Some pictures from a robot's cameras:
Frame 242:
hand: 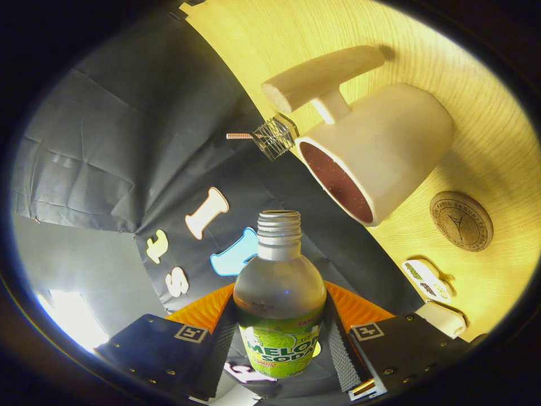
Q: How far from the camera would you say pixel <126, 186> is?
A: Approximately 80.5 cm.
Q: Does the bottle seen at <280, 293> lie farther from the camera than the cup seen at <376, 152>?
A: yes
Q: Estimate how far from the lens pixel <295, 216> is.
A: Its depth is about 10.8 cm.
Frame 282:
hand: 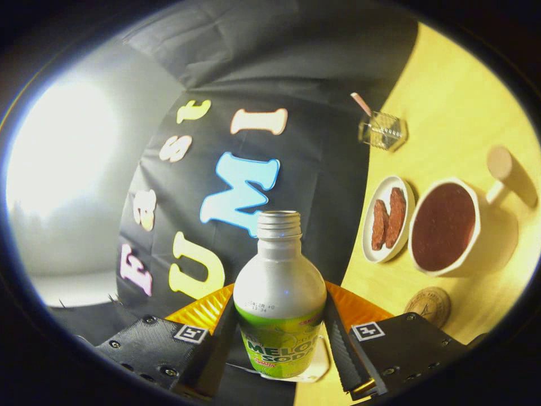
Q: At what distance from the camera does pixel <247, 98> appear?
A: 82.4 cm or so.
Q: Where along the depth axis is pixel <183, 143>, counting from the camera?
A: Close to 86.8 cm.
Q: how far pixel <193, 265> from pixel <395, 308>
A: I'd say 71.2 cm.
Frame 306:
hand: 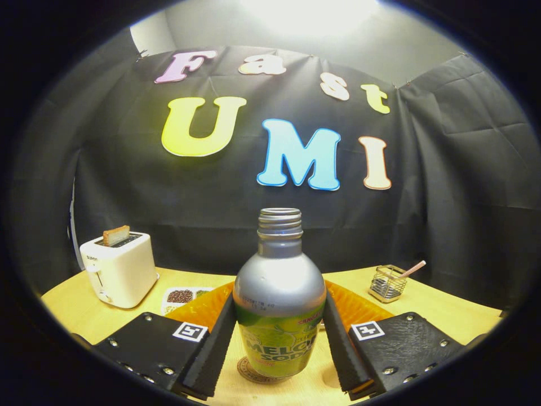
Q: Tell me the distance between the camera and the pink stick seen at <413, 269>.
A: Around 32.0 cm.
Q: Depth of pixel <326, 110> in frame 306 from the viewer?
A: Somewhere near 67.9 cm.
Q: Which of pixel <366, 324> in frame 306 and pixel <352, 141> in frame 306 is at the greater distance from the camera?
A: Pixel <352, 141> in frame 306, by depth.
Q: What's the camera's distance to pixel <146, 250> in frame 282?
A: It's about 78.3 cm away.
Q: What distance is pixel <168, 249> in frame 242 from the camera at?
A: The camera is 93.1 cm from pixel <168, 249> in frame 242.
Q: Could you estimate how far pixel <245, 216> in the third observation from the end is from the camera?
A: I'd estimate 73.2 cm.
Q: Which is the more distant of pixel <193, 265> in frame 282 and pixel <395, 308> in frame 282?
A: Pixel <193, 265> in frame 282 is more distant.
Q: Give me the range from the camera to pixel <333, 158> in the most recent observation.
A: I'd say 66.4 cm.
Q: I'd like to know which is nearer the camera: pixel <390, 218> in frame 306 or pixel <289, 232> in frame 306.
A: Pixel <289, 232> in frame 306 is nearer.
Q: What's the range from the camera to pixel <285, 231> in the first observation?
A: Depth: 10.5 cm.
